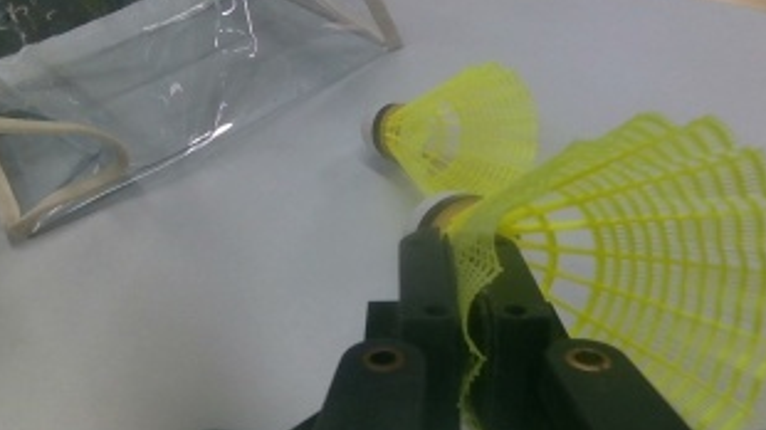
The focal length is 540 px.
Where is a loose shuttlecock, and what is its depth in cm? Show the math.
Pixel: (463, 132)
Edges: (400, 169), (533, 103)
Apparent span = sqrt((533 - 400)^2 + (169 - 103)^2) = 148 px
Real span ≈ 6.3 cm
Distance from the camera = focal length * real span / apparent span = 540 * 6.3 / 148 = 23.0 cm
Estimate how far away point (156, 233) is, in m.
0.26
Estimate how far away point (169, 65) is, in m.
0.38
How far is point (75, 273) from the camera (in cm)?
25.2
